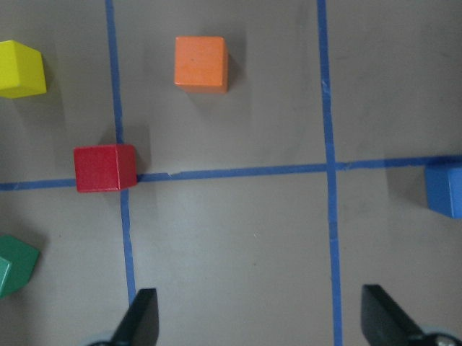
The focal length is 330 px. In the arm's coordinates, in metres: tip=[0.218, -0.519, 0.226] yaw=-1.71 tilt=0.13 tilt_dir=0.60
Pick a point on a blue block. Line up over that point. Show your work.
Blue block: at (443, 178)
Going straight down, the gripper lands at: (261, 222)
Error right in the image ~ 0.186 m
Error up in the image ~ 0.051 m
Image right, in the arm's axes = (cos(yaw), sin(yaw)) = (cos(-1.71), sin(-1.71)) = (-0.139, -0.990)
Image up, in the arm's axes = (-sin(yaw), cos(yaw)) = (0.990, -0.139)
Move = error right * image right + error up * image up = 0.186 * (-0.139, -0.990) + 0.051 * (0.990, -0.139) = (0.025, -0.191) m
New position = tip + move = (0.218, -0.519) + (0.025, -0.191) = (0.243, -0.710) m
Length of the move = sqrt(0.025**2 + (-0.191)**2) = 0.193 m
Lined up before moving (within 0.02 m)? 0.193 >= 0.02, so no
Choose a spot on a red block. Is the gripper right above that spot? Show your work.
Red block: at (105, 167)
Going straight down, the gripper lands at: (261, 222)
Error right in the image ~ -0.162 m
Error up in the image ~ 0.067 m
Image right, in the arm's axes = (cos(yaw), sin(yaw)) = (cos(-1.71), sin(-1.71)) = (-0.139, -0.990)
Image up, in the arm's axes = (-sin(yaw), cos(yaw)) = (0.990, -0.139)
Move = error right * image right + error up * image up = -0.162 * (-0.139, -0.990) + 0.067 * (0.990, -0.139) = (0.089, 0.151) m
New position = tip + move = (0.218, -0.519) + (0.089, 0.151) = (0.307, -0.368) m
Length of the move = sqrt(0.089**2 + 0.151**2) = 0.175 m
Lined up (within 0.02 m)? 0.175 >= 0.02, so no
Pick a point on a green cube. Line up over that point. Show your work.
Green cube: at (18, 256)
Going straight down, the gripper lands at: (261, 222)
Error right in the image ~ -0.283 m
Error up in the image ~ -0.035 m
Image right, in the arm's axes = (cos(yaw), sin(yaw)) = (cos(-1.71), sin(-1.71)) = (-0.139, -0.990)
Image up, in the arm's axes = (-sin(yaw), cos(yaw)) = (0.990, -0.139)
Move = error right * image right + error up * image up = -0.283 * (-0.139, -0.990) + (-0.035) * (0.990, -0.139) = (0.005, 0.285) m
New position = tip + move = (0.218, -0.519) + (0.005, 0.285) = (0.223, -0.234) m
Length of the move = sqrt(0.005**2 + 0.285**2) = 0.285 m
Lined up before moving (within 0.02 m)? 0.285 >= 0.02, so no
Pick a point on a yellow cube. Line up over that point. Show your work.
Yellow cube: at (22, 65)
Going straight down, the gripper lands at: (261, 222)
Error right in the image ~ -0.255 m
Error up in the image ~ 0.180 m
Image right, in the arm's axes = (cos(yaw), sin(yaw)) = (cos(-1.71), sin(-1.71)) = (-0.139, -0.990)
Image up, in the arm's axes = (-sin(yaw), cos(yaw)) = (0.990, -0.139)
Move = error right * image right + error up * image up = -0.255 * (-0.139, -0.990) + 0.180 * (0.990, -0.139) = (0.214, 0.227) m
New position = tip + move = (0.218, -0.519) + (0.214, 0.227) = (0.432, -0.292) m
Length of the move = sqrt(0.214**2 + 0.227**2) = 0.312 m
Lined up before moving (within 0.02 m)? 0.312 >= 0.02, so no
